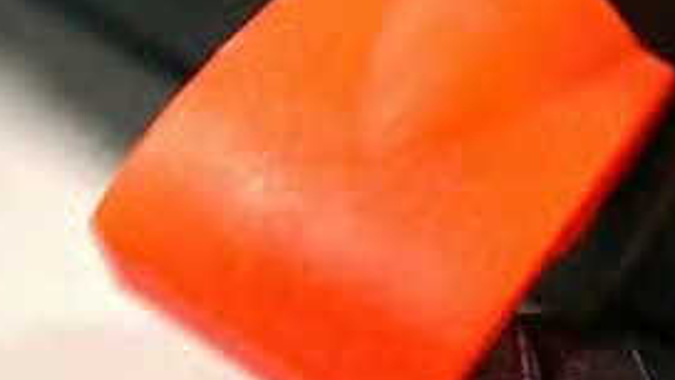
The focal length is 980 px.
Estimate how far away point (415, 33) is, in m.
0.07
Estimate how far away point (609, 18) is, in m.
0.08
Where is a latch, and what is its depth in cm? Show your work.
Position in the image: (388, 212)
Endpoints: (229, 38), (543, 270)
Size in the image = sqrt((543 - 229)^2 + (270 - 38)^2) = 390 px
Actual size ≈ 2.9 cm
Depth = focal length * actual size / size in the image = 980 * 2.9 / 390 = 7.3 cm
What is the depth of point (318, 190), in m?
0.07
